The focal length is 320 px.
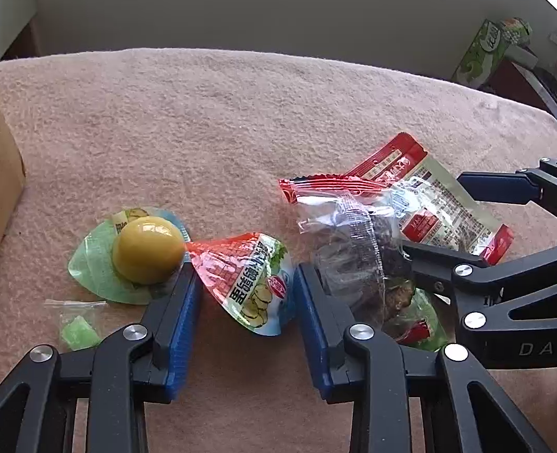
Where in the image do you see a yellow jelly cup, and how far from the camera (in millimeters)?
(145, 249), 110 millimeters

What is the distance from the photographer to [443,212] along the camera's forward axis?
0.160 metres

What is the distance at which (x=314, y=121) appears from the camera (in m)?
0.188

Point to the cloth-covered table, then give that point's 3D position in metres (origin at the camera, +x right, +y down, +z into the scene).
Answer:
(202, 124), at (-0.041, -0.056, 0.166)

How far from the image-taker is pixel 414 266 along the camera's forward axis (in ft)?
0.404

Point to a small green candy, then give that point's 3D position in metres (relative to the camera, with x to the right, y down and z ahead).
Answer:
(77, 330), at (-0.069, 0.039, 0.093)

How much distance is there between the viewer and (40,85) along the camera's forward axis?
0.150m

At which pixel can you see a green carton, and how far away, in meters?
(494,46), 0.632 meters

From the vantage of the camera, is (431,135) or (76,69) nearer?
(76,69)

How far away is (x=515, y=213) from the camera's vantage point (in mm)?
201

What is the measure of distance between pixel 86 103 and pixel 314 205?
0.466 feet

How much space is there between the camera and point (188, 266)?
0.369ft

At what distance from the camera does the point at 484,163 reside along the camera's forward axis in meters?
0.219

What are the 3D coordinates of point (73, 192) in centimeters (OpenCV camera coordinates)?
(-9.5, -1.4, 12.7)

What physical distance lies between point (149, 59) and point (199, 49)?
38mm

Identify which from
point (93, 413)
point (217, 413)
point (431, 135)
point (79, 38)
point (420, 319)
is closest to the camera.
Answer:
point (93, 413)

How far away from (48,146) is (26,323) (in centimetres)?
9.4

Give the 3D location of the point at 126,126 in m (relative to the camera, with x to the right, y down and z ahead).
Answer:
(-0.081, -0.052, 0.152)

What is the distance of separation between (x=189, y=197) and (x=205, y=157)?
2.5 cm

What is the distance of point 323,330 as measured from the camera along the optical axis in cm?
8.3

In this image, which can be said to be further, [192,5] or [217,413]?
[192,5]
